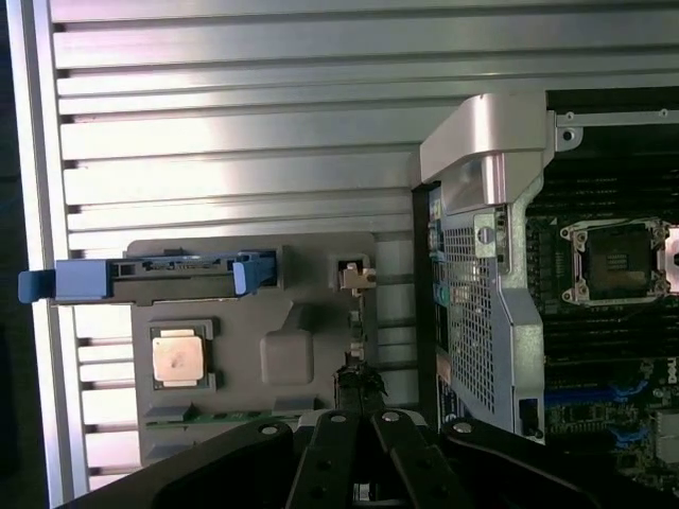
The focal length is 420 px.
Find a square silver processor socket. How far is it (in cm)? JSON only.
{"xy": [177, 349], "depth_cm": 35.3}
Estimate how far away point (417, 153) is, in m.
0.334
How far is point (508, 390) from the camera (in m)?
0.218
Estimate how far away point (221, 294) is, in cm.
22.1
